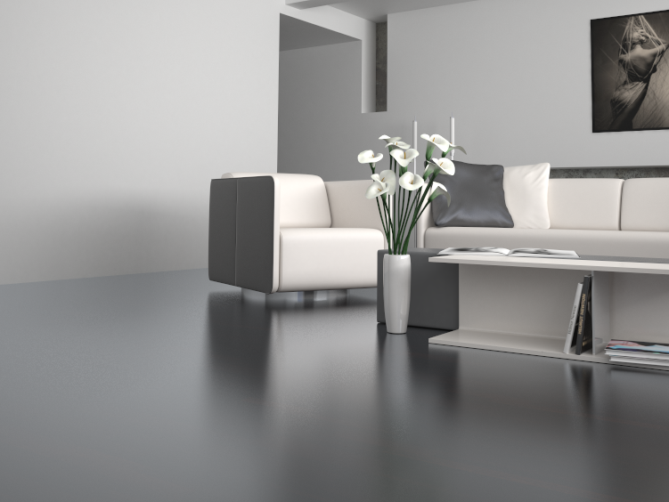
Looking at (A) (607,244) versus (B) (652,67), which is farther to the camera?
(B) (652,67)

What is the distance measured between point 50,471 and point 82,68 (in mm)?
4203

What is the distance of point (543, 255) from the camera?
3.10 metres

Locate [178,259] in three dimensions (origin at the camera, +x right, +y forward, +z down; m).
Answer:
(-1.20, 6.07, 0.06)

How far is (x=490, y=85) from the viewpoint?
24.0 ft

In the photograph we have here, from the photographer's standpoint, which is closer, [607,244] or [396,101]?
[607,244]

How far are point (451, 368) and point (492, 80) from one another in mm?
5269

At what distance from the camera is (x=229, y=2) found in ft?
20.9

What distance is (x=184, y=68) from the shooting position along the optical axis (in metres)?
6.00

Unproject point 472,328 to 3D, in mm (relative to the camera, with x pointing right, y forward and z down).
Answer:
(548, 3203, 304)

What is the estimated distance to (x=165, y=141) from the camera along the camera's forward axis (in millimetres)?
5879

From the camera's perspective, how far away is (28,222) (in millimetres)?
4965

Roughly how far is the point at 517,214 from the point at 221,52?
2.81 meters

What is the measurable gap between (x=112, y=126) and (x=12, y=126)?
79cm

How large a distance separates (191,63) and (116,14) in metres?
0.81

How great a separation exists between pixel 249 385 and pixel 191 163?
4.11 meters

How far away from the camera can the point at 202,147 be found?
6216 millimetres

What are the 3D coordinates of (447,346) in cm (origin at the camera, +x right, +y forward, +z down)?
(41, 293, 34)

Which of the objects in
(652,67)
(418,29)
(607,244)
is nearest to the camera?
(607,244)

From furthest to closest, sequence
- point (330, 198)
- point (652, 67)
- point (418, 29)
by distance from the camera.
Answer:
point (418, 29) > point (652, 67) > point (330, 198)

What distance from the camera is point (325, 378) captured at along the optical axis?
2364 millimetres

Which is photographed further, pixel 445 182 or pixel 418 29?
pixel 418 29

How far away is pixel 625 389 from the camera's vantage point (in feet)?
7.51
